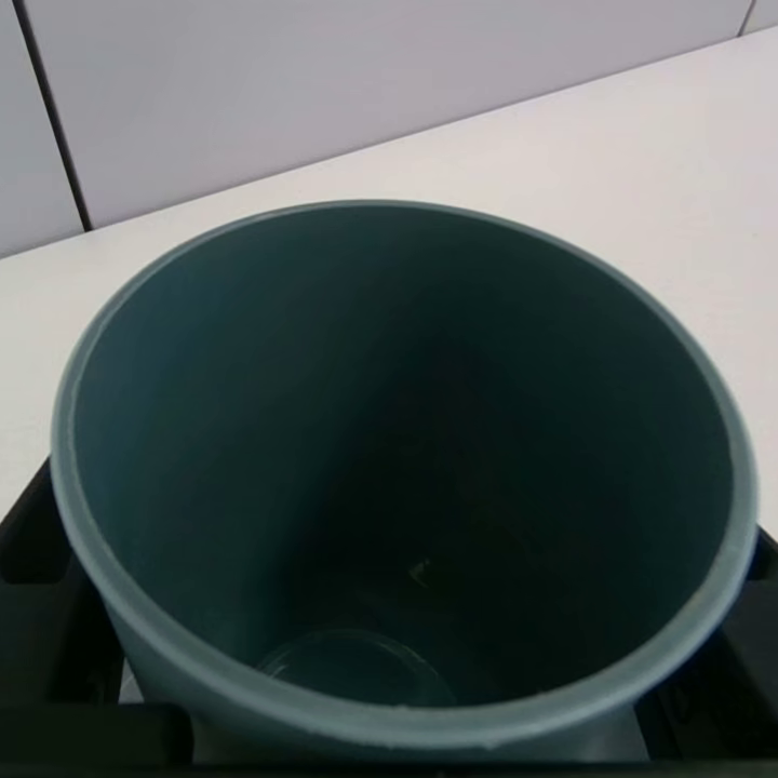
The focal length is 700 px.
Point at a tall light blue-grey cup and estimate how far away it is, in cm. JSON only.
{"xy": [406, 468], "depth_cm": 12.7}
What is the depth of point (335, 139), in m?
0.34
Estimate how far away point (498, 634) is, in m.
0.13
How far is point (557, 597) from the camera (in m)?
0.11
